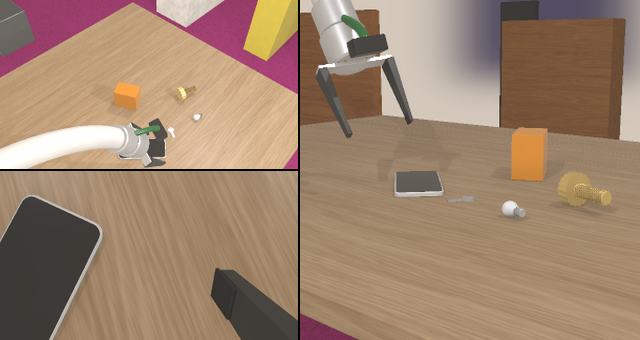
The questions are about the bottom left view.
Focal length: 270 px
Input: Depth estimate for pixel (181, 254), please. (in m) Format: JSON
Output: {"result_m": 0.210}
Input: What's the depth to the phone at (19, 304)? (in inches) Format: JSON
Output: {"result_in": 7.4}
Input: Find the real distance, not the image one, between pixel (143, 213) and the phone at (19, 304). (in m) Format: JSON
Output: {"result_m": 0.116}
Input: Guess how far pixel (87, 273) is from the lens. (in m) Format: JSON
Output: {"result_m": 0.202}
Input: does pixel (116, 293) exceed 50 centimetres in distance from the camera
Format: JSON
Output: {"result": false}
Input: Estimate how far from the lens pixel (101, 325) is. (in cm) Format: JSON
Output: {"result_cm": 20.0}
